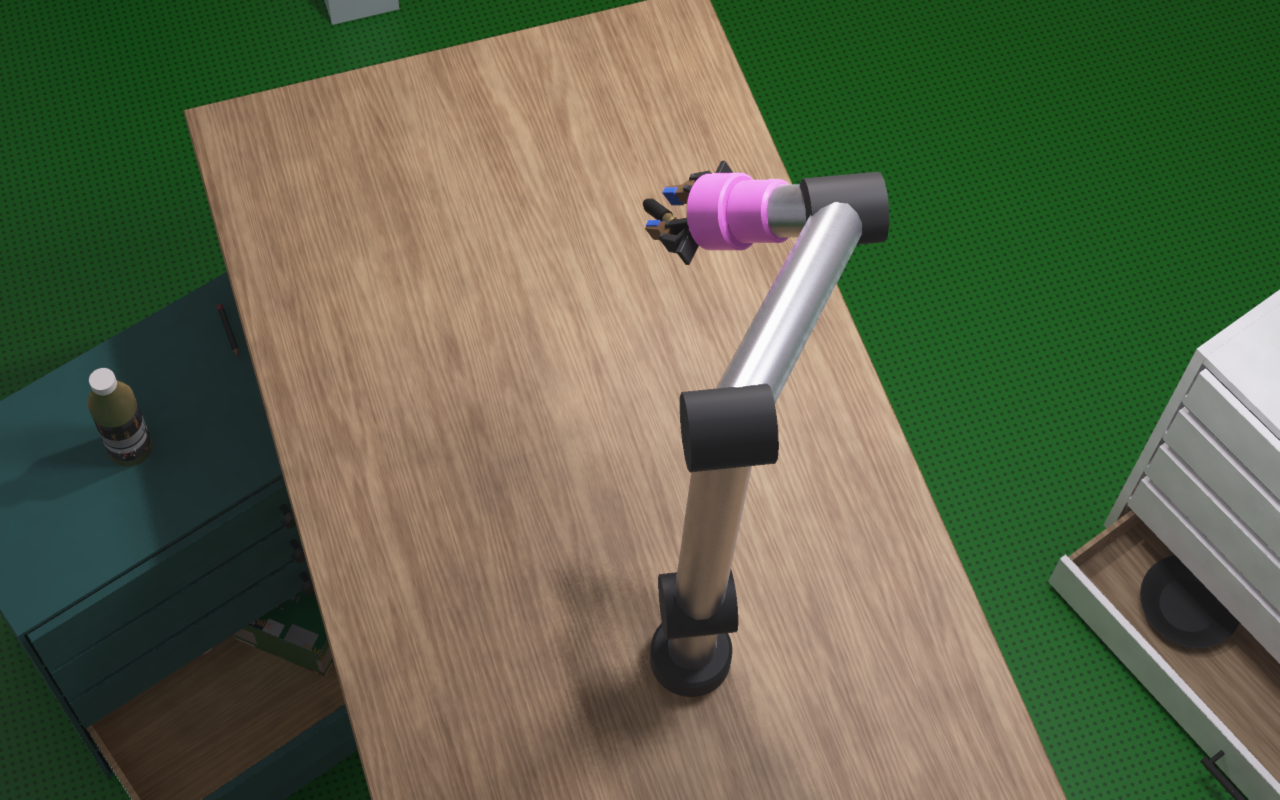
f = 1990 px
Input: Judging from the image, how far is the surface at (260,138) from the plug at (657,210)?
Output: 0.69 m
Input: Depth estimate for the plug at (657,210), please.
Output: 1.99 m
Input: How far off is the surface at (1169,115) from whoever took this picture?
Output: 3.47 m
